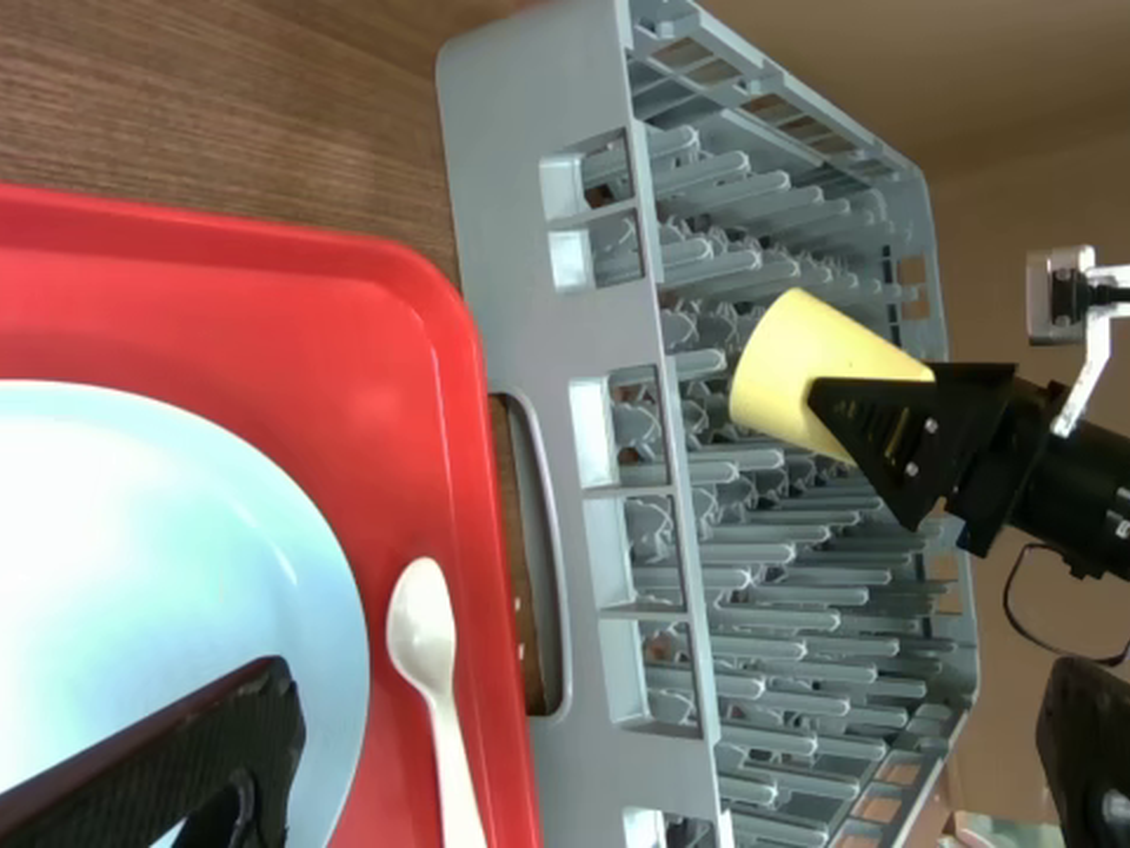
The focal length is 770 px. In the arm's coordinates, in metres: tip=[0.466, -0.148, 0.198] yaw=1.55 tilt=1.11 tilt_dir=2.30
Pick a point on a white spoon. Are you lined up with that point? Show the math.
White spoon: pixel (422, 623)
Where the gripper would land if lowered straight down: (61, 627)
Error right in the image ≈ 0.118 m
Error up in the image ≈ -0.003 m
Image right, in the arm's axes = (cos(yaw), sin(yaw)) = (cos(1.55), sin(1.55)) = (0.021, 1.000)
Image up, in the arm's axes = (-sin(yaw), cos(yaw)) = (-1.000, 0.021)
Move = error right * image right + error up * image up = 0.118 * (0.021, 1.000) + (-0.003) * (-1.000, 0.021) = (0.005, 0.118) m
New position = tip + move = (0.466, -0.148) + (0.005, 0.118) = (0.471, -0.030) m
Length of the move = sqrt(0.005^2 + 0.118^2) = 0.118 m
Lined up (within 0.02 m)? 0.118 >= 0.02, so no
